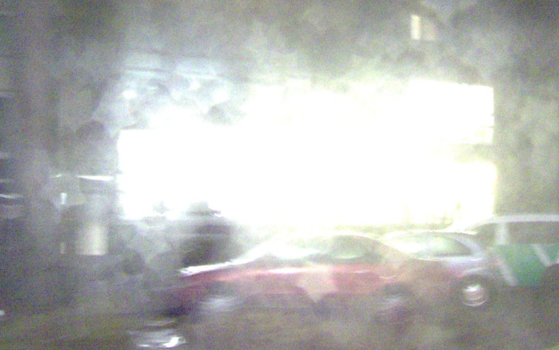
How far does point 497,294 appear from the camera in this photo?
1201 centimetres

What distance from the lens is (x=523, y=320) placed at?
8.44 metres

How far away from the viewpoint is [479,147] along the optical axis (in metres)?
26.6

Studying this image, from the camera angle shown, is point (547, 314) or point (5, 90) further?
point (5, 90)

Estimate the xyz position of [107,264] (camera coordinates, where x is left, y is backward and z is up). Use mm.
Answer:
(4100, -12533, -2024)

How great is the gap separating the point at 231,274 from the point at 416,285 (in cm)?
273

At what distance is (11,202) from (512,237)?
10.8 metres

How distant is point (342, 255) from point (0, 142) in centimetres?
934

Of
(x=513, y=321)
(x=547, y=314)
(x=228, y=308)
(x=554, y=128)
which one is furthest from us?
(x=554, y=128)

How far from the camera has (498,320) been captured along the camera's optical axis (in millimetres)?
8501

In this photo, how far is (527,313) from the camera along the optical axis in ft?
30.5

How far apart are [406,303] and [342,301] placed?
925mm

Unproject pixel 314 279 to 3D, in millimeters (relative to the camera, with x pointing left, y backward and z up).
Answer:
(-519, -8007, -1499)

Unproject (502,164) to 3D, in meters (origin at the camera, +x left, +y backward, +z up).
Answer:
(-10.68, -26.93, 0.46)

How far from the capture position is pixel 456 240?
33.8ft

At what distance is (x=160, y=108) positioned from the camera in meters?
16.9

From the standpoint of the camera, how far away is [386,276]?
315 inches

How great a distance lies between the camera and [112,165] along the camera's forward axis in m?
16.3

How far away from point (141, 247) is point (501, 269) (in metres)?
7.97

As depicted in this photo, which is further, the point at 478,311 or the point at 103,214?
the point at 103,214

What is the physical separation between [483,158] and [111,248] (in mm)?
19904

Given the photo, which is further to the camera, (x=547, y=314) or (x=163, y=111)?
(x=163, y=111)

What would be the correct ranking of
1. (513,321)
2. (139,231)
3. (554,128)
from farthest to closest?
1. (554,128)
2. (139,231)
3. (513,321)
